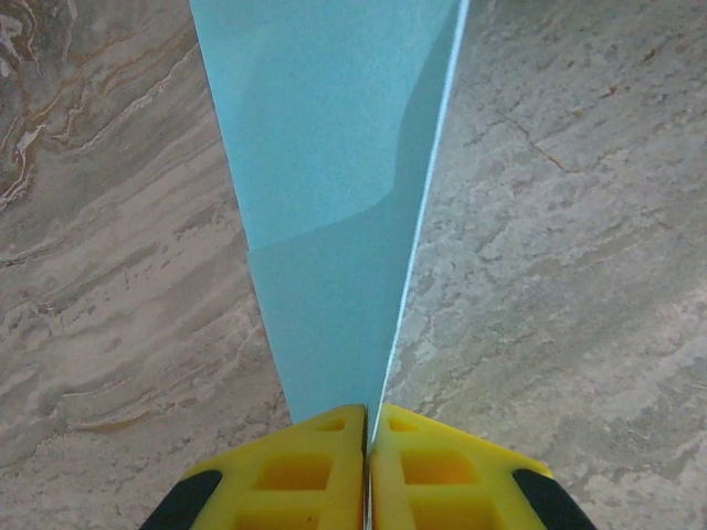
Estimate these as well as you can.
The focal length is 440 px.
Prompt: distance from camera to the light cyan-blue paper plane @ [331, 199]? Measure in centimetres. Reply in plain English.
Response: Roughly 10.8cm.

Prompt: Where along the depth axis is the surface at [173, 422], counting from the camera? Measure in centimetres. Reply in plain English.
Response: 12.1cm.

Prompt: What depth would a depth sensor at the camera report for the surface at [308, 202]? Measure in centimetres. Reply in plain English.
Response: Approximately 10.9cm.

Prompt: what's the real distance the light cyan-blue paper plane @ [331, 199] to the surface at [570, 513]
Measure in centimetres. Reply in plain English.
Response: It comes to 8.0cm.

